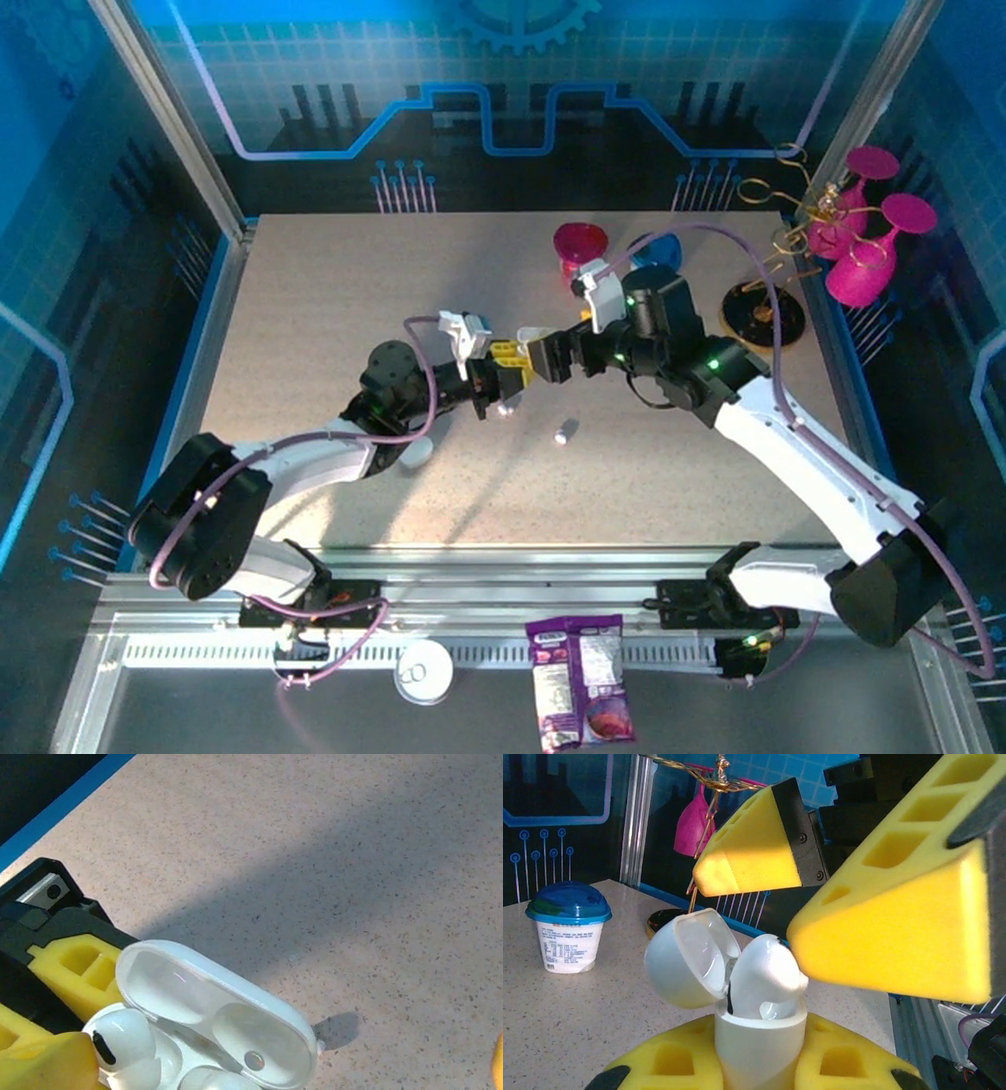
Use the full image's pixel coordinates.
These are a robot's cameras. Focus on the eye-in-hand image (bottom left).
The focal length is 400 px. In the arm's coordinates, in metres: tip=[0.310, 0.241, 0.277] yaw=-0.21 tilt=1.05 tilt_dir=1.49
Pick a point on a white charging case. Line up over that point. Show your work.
White charging case: pixel (210, 1079)
Spot straight below the gripper: (298, 1056)
Error right in the picture ~ -0.021 m
Error up in the picture ~ -0.004 m
Picture right, in the arm's axes = (cos(yaw), sin(yaw)) = (cos(-0.21), sin(-0.21)) = (0.978, -0.208)
Picture up, in the arm's axes = (-sin(yaw), cos(yaw)) = (0.208, 0.978)
Move = error right * picture right + error up * picture up = -0.021 * (0.978, -0.208) + (-0.004) * (0.208, 0.978) = (-0.021, 0.000) m
Target = tip + move = (0.310, 0.241) + (-0.021, 0.000) = (0.289, 0.241) m
Distance to move = sqrt((-0.021)**2 + 0.000**2) = 0.021 m
Already lined up (within 0.02 m)? 0.021 >= 0.02, so no
